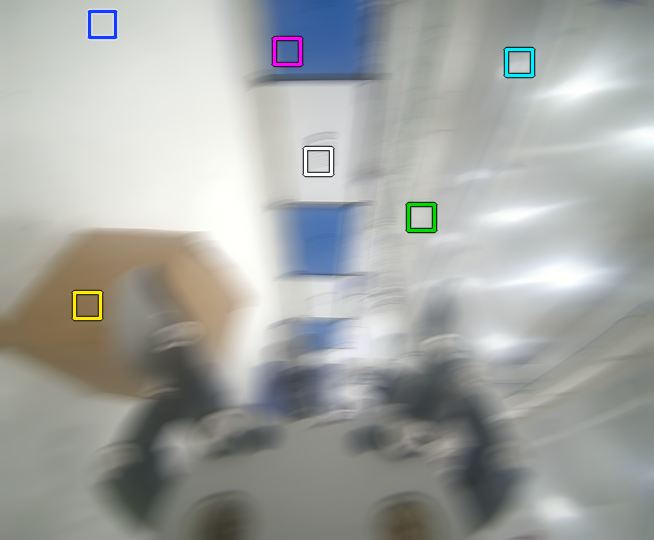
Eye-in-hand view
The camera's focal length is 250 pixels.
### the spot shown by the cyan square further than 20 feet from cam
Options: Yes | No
No

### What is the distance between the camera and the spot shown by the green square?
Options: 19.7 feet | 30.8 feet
19.7 feet

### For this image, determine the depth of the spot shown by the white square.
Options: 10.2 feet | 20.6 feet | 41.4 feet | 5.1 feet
10.2 feet

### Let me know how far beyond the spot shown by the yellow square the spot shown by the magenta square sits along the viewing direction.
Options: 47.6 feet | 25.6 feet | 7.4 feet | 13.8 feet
7.4 feet

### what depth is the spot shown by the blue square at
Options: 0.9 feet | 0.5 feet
0.5 feet

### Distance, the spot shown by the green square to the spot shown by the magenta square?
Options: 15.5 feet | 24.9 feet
15.5 feet

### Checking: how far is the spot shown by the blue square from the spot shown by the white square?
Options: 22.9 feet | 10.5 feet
10.5 feet

